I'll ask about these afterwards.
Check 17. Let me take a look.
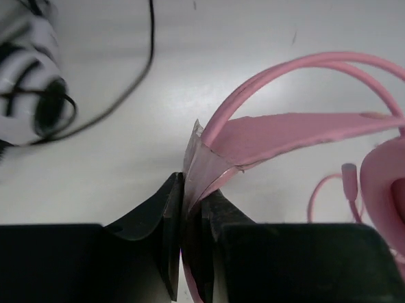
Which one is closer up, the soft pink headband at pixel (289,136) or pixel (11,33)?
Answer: the soft pink headband at pixel (289,136)
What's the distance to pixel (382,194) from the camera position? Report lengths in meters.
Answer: 0.173 meters
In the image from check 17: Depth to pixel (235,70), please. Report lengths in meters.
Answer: 0.367 meters
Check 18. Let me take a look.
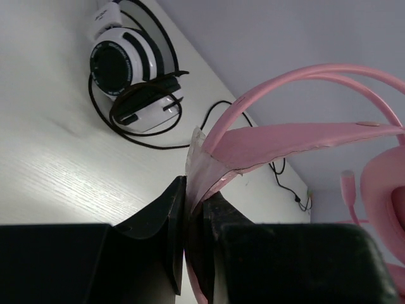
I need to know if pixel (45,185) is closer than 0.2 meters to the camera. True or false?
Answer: false
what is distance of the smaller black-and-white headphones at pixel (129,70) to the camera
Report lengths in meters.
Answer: 0.298 meters
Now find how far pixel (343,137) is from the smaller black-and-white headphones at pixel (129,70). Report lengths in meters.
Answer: 0.246 meters
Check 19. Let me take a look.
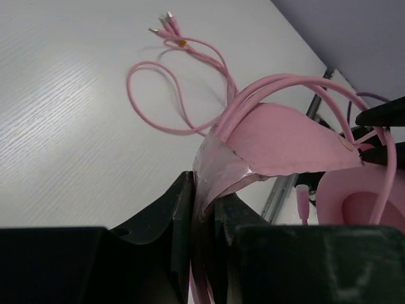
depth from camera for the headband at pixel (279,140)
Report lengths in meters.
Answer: 0.146 meters
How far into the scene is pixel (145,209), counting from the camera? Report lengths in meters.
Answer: 0.097 meters
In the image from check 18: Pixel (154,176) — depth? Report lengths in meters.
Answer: 0.405 meters
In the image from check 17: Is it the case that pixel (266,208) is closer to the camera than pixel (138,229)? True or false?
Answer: false
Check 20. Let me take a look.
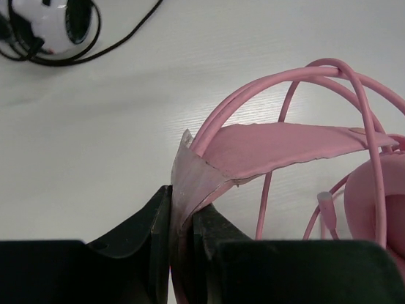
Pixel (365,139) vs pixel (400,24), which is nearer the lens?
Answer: pixel (365,139)
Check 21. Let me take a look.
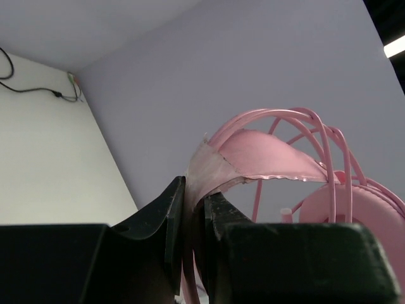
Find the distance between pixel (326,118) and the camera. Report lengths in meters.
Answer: 0.758 meters
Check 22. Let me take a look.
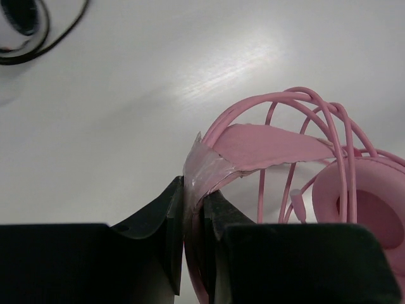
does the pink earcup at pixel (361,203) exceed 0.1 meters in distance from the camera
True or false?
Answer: true
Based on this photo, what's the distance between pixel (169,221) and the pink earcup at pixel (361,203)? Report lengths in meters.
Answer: 0.181 meters
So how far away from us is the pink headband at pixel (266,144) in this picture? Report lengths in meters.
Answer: 0.149 meters
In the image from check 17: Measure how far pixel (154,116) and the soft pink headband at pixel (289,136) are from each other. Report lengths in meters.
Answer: 0.227 meters
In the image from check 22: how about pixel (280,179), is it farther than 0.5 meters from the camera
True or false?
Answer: false
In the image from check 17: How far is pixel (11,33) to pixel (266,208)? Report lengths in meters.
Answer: 0.391 meters
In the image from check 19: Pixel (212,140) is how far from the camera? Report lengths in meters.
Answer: 0.137 meters
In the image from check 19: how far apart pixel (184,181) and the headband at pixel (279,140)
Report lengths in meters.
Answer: 0.054 meters
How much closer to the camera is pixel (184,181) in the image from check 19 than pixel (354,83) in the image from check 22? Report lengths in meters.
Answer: 0.224 meters
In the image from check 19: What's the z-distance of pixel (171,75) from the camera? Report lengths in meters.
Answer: 0.461 meters
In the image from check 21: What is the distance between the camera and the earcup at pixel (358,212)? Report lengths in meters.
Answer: 0.200 meters
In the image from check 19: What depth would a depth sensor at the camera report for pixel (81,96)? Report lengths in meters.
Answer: 0.378 meters
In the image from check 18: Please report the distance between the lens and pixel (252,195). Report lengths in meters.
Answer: 0.634 meters
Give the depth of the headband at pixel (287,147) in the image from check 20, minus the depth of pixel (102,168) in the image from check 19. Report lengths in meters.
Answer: -0.219 meters
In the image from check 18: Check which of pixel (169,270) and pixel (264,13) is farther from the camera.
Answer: pixel (264,13)
